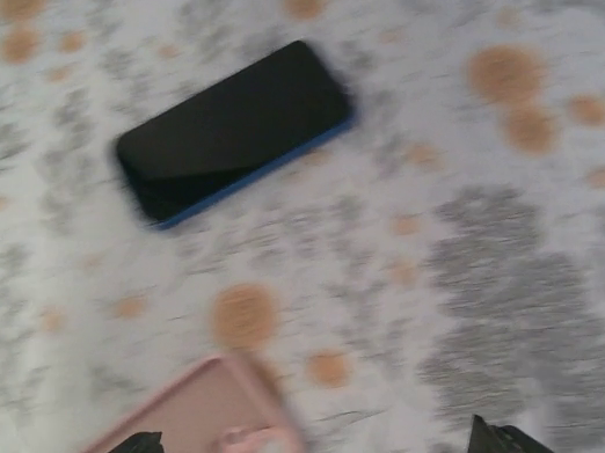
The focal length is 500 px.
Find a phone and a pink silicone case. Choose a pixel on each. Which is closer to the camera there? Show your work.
Phone: pixel (272, 111), depth ≈ 30.6 cm
Pink silicone case: pixel (218, 404), depth ≈ 26.7 cm
Depths: 26.7 < 30.6
Closer: pink silicone case
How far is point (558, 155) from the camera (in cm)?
29.4
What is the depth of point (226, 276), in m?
0.287
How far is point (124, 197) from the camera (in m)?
0.306
